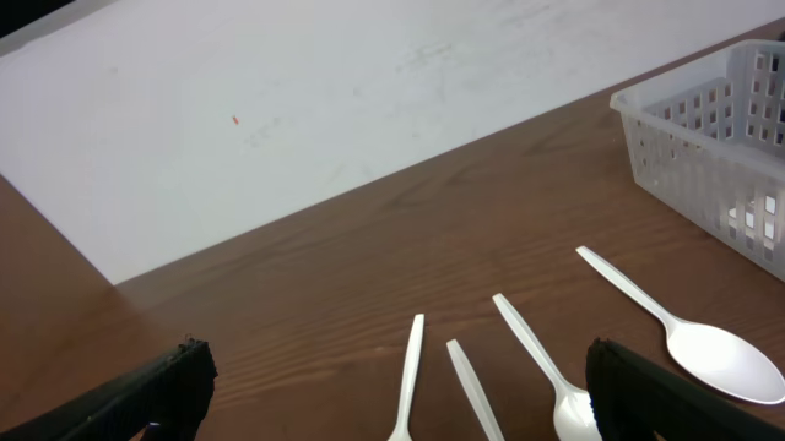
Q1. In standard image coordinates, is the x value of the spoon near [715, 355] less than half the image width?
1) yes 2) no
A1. 2

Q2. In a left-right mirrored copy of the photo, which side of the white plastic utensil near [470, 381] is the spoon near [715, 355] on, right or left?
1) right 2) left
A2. 2

